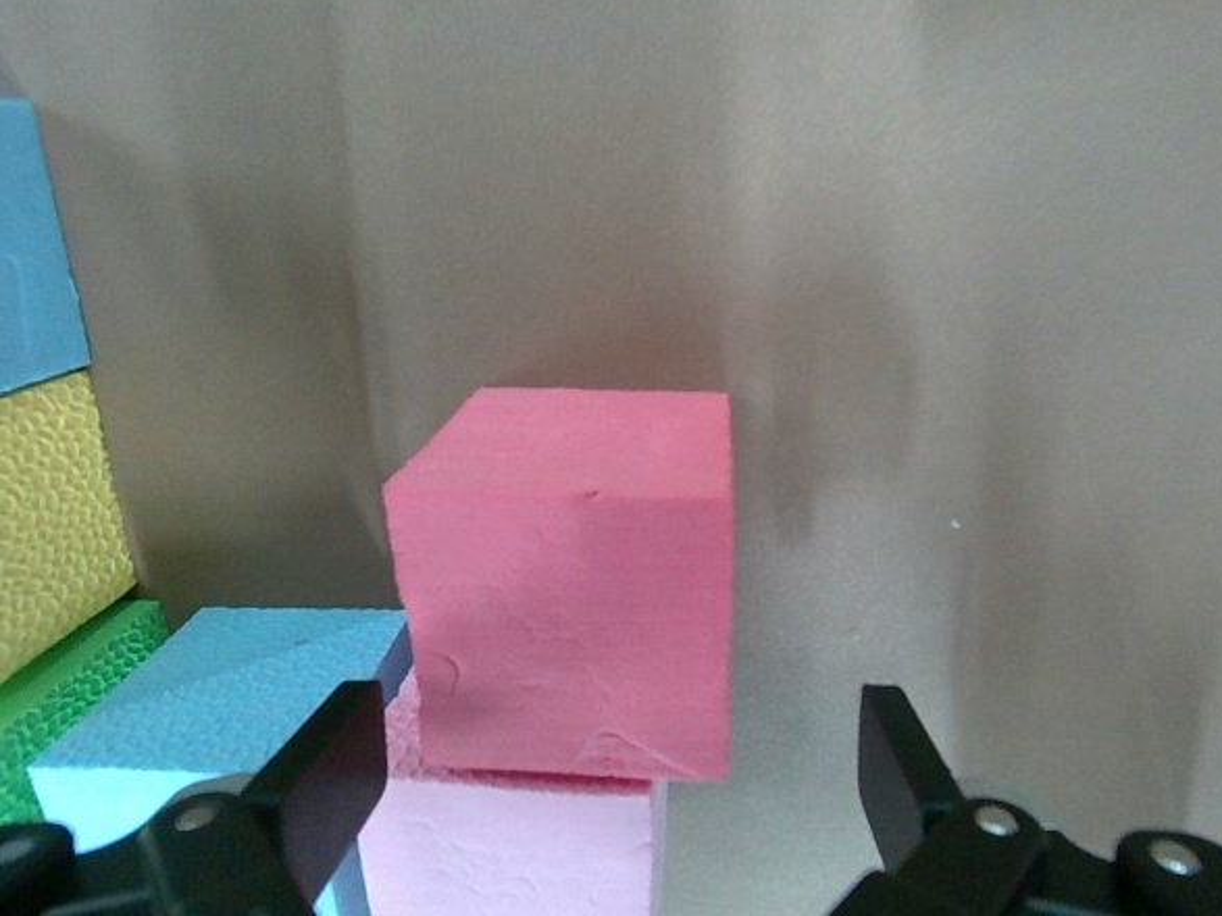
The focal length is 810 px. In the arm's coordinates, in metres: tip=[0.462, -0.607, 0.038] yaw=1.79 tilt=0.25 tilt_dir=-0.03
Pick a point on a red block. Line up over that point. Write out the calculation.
Red block: at (563, 573)
Spot straight below the gripper: (622, 730)
Offset right in the image ≈ -0.006 m
Offset up in the image ≈ 0.045 m
Image right, in the arm's axes = (cos(yaw), sin(yaw)) = (cos(1.79), sin(1.79)) = (-0.217, 0.976)
Image up, in the arm's axes = (-sin(yaw), cos(yaw)) = (-0.976, -0.217)
Move = offset right × image right + offset up × image up = -0.006 × (-0.217, 0.976) + 0.045 × (-0.976, -0.217) = (-0.043, -0.016) m
New position = tip + move = (0.462, -0.607) + (-0.043, -0.016) = (0.419, -0.623) m
Distance to move = √((-0.043)² + (-0.016)²) = 0.046 m
Already lined up (within 0.02 m)? 0.046 ≥ 0.02, so no
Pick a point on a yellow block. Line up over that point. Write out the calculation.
Yellow block: at (53, 521)
Spot straight below the gripper: (622, 730)
Offset right in the image ≈ -0.136 m
Offset up in the image ≈ 0.032 m
Image right, in the arm's axes = (cos(yaw), sin(yaw)) = (cos(1.79), sin(1.79)) = (-0.217, 0.976)
Image up, in the arm's axes = (-sin(yaw), cos(yaw)) = (-0.976, -0.217)
Move = offset right × image right + offset up × image up = -0.136 × (-0.217, 0.976) + 0.032 × (-0.976, -0.217) = (-0.002, -0.140) m
New position = tip + move = (0.462, -0.607) + (-0.002, -0.140) = (0.460, -0.747) m
Distance to move = √((-0.002)² + (-0.140)²) = 0.140 m
Already lined up (within 0.02 m)? 0.140 ≥ 0.02, so no
